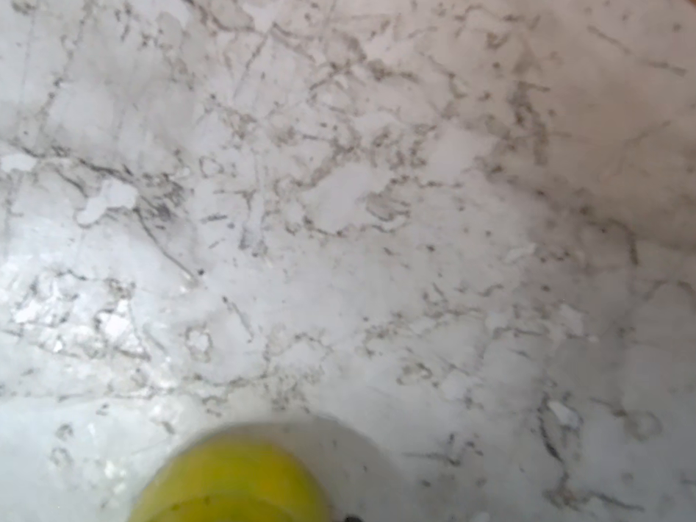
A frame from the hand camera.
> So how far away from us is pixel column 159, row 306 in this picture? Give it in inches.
Around 3.8 inches
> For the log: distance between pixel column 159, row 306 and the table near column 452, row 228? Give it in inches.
Around 2.4 inches
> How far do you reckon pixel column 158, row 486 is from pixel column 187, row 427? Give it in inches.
Around 0.5 inches
